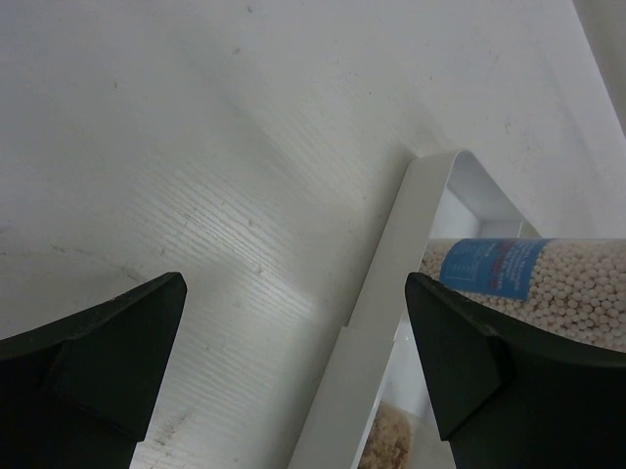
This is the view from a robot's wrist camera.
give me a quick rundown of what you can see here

two dark gripper fingers reach in from the bottom corners over a scuffed, whitish surface. on the right there's an open white box or tray, with a clear container full of small pale round pellets and a blue label over it. something tan and grainy is also partly visible low down inside the box.

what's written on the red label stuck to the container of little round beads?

the label's blue, not red, and its text is too blurry to read

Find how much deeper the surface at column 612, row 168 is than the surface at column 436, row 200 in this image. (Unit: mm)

by 271 mm

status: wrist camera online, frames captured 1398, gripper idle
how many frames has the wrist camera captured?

1398 frames

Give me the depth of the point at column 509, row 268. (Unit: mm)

That's 186 mm.

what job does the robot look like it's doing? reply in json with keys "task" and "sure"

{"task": "possibly picking a container of pellets out of a white box or placing it in", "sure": false}

